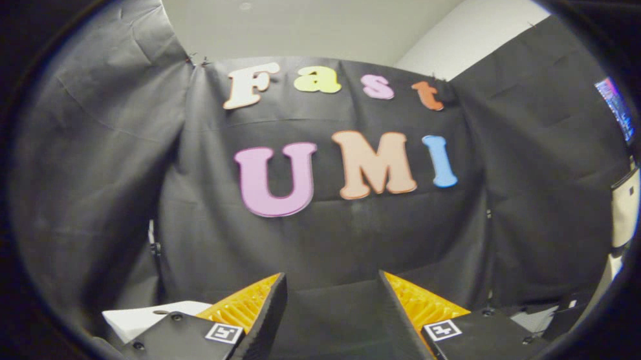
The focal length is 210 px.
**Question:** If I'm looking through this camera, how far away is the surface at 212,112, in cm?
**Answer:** 84 cm

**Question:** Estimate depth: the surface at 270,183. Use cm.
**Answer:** 76 cm

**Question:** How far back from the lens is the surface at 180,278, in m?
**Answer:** 0.56 m

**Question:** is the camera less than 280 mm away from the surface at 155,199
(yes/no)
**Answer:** No

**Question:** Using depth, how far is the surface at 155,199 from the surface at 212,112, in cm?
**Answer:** 50 cm

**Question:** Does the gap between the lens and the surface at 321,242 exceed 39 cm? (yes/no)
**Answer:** Yes

